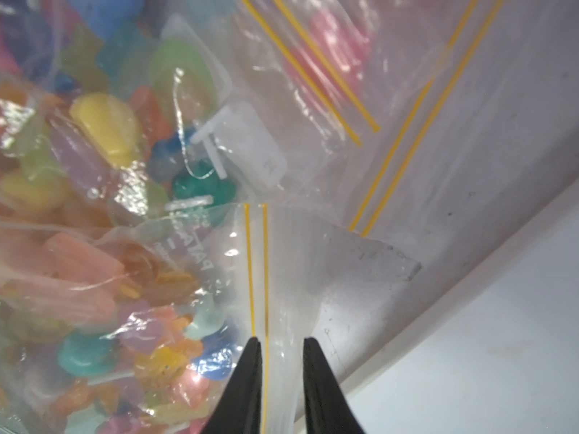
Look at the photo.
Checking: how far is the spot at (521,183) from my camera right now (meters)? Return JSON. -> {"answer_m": 0.08}
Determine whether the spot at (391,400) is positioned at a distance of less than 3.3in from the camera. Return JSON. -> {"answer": false}
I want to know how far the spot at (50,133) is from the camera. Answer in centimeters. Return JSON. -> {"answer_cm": 7}
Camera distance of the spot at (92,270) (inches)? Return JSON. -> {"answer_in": 3}
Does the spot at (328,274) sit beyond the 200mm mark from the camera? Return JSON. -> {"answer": false}
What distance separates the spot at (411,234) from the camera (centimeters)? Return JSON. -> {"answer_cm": 9}
